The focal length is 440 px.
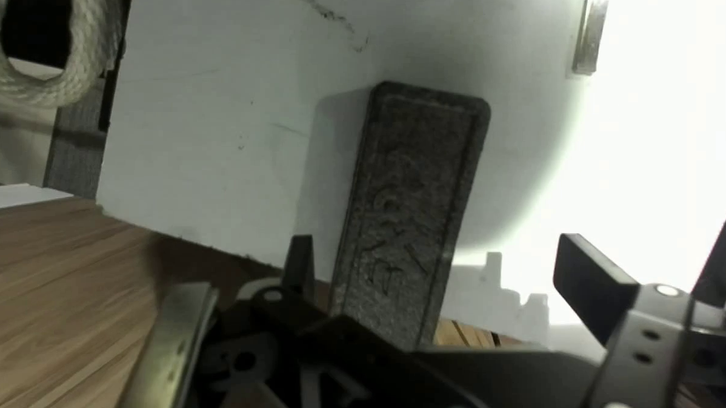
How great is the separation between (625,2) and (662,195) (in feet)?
0.29

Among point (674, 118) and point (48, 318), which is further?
point (48, 318)

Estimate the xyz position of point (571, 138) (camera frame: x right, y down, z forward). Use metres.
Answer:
(0.098, -0.031, 0.210)

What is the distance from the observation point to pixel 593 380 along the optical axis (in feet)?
0.26

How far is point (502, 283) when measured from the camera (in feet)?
0.73

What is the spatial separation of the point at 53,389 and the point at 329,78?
48.9 cm

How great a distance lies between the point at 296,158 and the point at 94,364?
48.2 cm

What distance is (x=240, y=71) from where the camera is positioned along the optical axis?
220mm

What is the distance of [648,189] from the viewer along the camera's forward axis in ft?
0.69

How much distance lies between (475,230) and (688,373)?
11.2cm

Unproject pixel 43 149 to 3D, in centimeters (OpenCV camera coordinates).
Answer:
(-91.1, -15.5, 125.6)

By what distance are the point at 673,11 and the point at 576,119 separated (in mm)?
60

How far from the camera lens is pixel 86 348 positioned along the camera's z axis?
22.15 inches

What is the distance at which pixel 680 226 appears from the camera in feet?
0.69

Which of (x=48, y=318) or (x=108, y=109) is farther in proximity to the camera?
(x=48, y=318)

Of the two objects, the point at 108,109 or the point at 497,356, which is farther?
the point at 108,109

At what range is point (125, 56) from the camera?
0.22 m

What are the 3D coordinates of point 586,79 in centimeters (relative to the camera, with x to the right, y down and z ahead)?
(10.3, -5.7, 20.6)

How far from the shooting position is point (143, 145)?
9.05 inches

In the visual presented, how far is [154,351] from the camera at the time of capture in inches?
3.53

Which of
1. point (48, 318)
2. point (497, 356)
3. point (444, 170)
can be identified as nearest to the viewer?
point (497, 356)

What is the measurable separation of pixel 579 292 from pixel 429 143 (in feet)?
0.27

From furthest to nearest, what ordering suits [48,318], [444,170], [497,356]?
[48,318]
[444,170]
[497,356]
